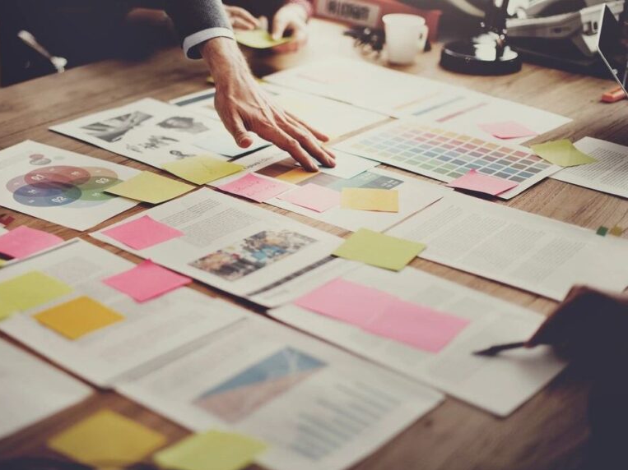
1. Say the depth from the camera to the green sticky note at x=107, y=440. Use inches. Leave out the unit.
40.7
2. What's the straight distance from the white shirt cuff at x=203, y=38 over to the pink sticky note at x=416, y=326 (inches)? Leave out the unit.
25.4
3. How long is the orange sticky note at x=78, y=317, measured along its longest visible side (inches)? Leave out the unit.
3.2
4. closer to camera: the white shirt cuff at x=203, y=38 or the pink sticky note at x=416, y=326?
pink sticky note
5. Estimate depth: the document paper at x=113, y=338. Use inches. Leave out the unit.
45.4
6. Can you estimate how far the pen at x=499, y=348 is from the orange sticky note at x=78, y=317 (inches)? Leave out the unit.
15.0
